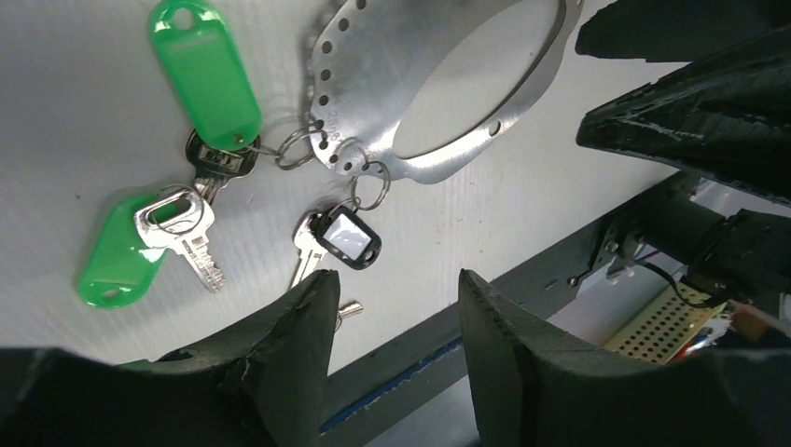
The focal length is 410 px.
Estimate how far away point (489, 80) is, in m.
0.211
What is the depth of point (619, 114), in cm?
12.9
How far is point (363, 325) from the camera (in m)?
0.254
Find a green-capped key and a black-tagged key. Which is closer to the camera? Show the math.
Green-capped key: at (190, 36), depth ≈ 12.0 cm
Black-tagged key: at (347, 237), depth ≈ 20.0 cm
Comparison: 12.0 < 20.0
Answer: green-capped key
